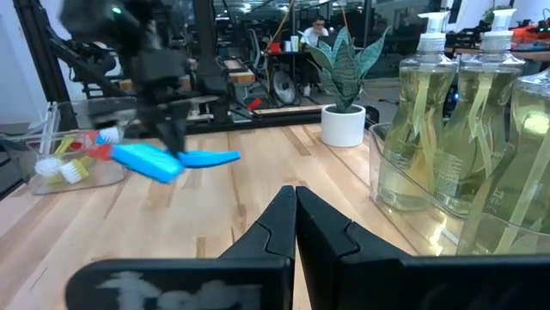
Is point x=25, y=218 located more distant from the camera compared to point x=100, y=117? Reply YES or NO. YES
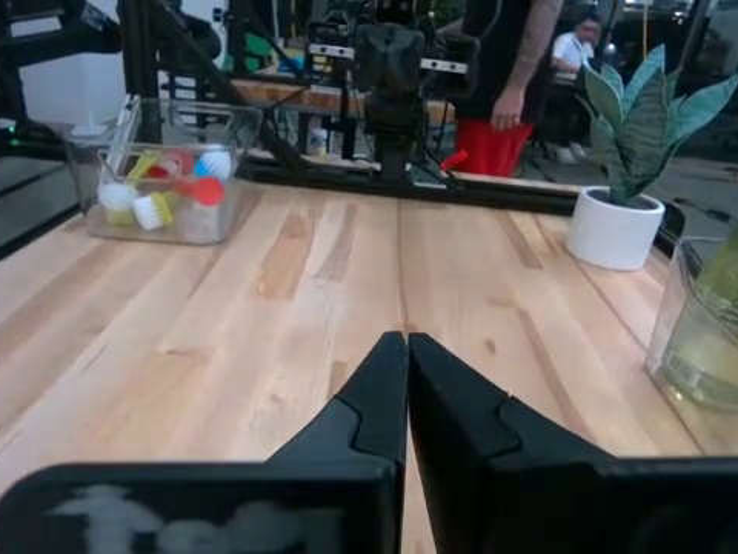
Is point x=3, y=279 located more distant from the camera compared to point x=305, y=183? Reply YES or NO. NO
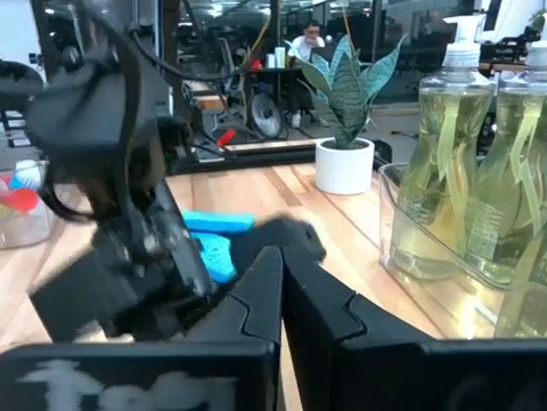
Is point x=316, y=340 located more distant from the camera compared to point x=538, y=70? Reply YES or NO. NO
